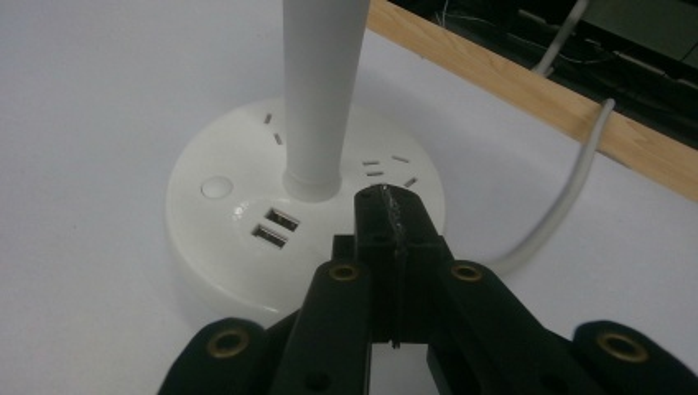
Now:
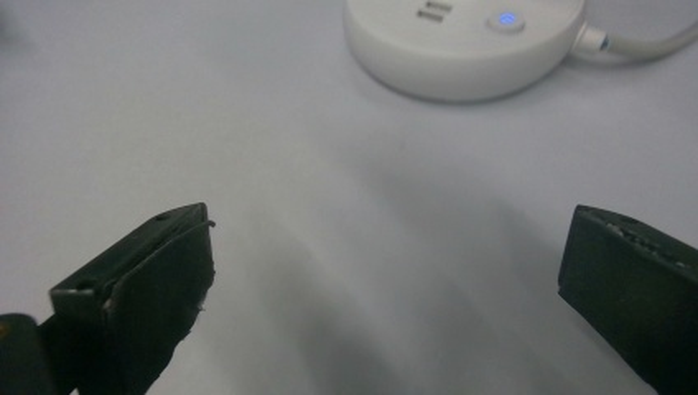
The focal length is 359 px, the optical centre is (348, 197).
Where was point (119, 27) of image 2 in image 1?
out of view
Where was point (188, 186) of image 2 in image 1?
out of view
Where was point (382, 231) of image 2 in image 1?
out of view
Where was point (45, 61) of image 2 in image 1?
out of view
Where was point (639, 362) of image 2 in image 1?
on the gripper
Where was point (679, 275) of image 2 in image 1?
on the gripper
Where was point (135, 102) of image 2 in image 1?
out of view
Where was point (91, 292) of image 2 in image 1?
on the gripper
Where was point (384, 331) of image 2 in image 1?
out of view
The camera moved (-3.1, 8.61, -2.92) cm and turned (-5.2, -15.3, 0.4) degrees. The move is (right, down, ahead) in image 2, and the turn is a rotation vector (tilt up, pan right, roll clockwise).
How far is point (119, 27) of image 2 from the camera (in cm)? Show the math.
Match in image 1: out of view, so can't triangulate
Estimated depth ≈ 24.1 cm
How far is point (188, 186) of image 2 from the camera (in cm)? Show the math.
Match in image 1: out of view, so can't triangulate
Estimated depth ≈ 16.4 cm
